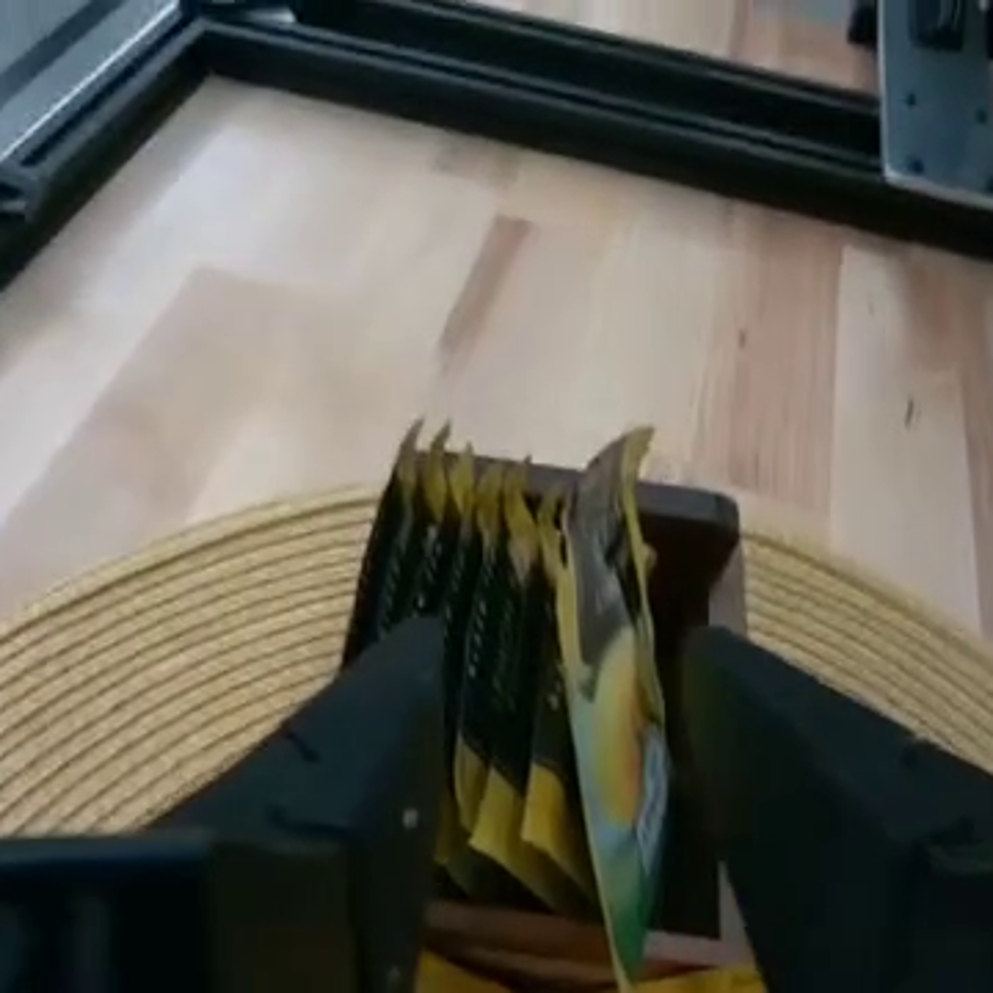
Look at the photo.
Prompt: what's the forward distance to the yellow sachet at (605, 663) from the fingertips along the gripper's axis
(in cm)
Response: 2.3 centimeters

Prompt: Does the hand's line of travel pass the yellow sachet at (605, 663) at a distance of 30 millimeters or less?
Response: Yes

